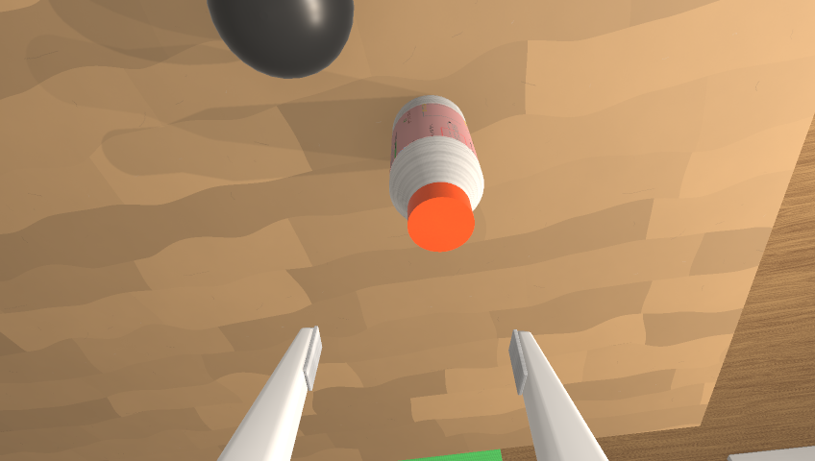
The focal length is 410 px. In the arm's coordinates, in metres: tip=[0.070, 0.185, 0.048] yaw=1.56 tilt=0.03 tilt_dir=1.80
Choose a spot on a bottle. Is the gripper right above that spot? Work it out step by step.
Bottle: pixel (434, 173)
Going straight down, the gripper lands at: (412, 227)
Offset right in the picture ≈ 0.011 m
Offset up in the picture ≈ 0.018 m
Picture right, in the arm's axes = (cos(yaw), sin(yaw)) = (cos(1.56), sin(1.56)) = (0.011, 1.000)
Picture up, in the arm's axes = (-sin(yaw), cos(yaw)) = (-1.000, 0.011)
Move = offset right × picture right + offset up × picture up = 0.011 × (0.011, 1.000) + 0.018 × (-1.000, 0.011) = (-0.018, 0.011) m
Goal = tip + move = (0.070, 0.185) + (-0.018, 0.011) = (0.052, 0.196) m
Distance to move = √((-0.018)² + 0.011²) = 0.021 m
Lined up (within 0.02 m)? 0.021 ≥ 0.02, so no
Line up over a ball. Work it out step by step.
Ball: pixel (284, 33)
Going straight down, the gripper lands at: (412, 227)
Offset right in the picture ≈ -0.054 m
Offset up in the picture ≈ 0.072 m
Picture right, in the arm's axes = (cos(yaw), sin(yaw)) = (cos(1.56), sin(1.56)) = (0.011, 1.000)
Picture up, in the arm's axes = (-sin(yaw), cos(yaw)) = (-1.000, 0.011)
Move = offset right × picture right + offset up × picture up = -0.054 × (0.011, 1.000) + 0.072 × (-1.000, 0.011) = (-0.073, -0.053) m
Goal = tip + move = (0.070, 0.185) + (-0.073, -0.053) = (-0.003, 0.132) m
Distance to move = √((-0.073)² + (-0.053)²) = 0.090 m
Already lined up (within 0.02 m)? 0.090 ≥ 0.02, so no
